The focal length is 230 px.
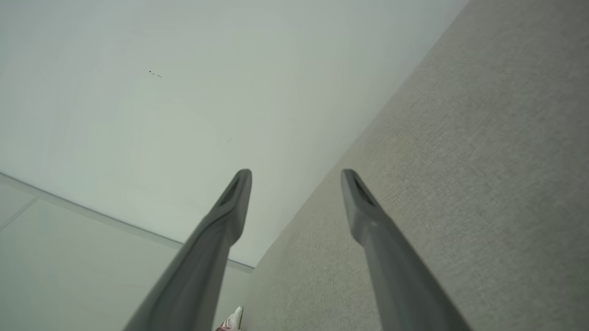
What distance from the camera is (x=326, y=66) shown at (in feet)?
1.811

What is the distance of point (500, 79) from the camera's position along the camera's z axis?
20.0 cm

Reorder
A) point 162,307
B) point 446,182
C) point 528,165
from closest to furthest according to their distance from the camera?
1. point 162,307
2. point 528,165
3. point 446,182

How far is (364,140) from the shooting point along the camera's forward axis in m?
0.410

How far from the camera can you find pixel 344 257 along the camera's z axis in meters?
0.292

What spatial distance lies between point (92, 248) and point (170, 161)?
1.796 ft

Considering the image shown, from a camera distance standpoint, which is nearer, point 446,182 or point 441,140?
point 446,182

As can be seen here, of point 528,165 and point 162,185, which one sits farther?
point 162,185

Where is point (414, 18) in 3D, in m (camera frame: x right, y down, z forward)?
(0.264, -0.313, 0.476)

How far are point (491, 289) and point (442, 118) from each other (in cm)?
17.4

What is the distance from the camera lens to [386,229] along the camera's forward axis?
72 mm

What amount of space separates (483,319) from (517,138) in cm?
13.4

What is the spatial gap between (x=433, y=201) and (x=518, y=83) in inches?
4.85

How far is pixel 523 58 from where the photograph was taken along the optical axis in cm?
18.8

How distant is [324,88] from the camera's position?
0.582 meters

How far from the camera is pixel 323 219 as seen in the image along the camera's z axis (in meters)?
0.403

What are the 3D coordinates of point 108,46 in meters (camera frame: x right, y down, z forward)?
(-0.488, -0.307, 0.570)

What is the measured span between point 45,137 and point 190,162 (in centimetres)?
53.4

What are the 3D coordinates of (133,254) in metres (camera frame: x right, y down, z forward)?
(-0.687, 0.398, 0.942)

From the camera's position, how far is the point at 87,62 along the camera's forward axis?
0.596 m

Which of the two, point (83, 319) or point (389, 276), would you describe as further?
point (83, 319)

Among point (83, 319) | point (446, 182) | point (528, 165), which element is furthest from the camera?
point (83, 319)

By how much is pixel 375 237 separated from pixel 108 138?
93.7 cm
